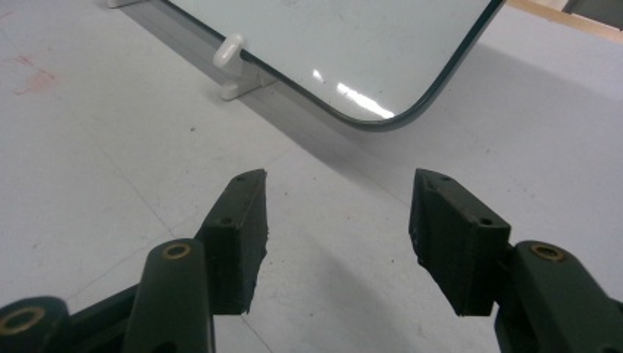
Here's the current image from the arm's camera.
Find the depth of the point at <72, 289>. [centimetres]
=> 12.7
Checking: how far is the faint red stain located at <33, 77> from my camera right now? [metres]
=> 0.210
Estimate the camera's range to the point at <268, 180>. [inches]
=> 6.6
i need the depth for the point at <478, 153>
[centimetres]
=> 19.0
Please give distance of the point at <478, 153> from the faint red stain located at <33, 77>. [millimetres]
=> 289
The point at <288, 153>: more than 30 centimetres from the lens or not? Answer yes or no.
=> no
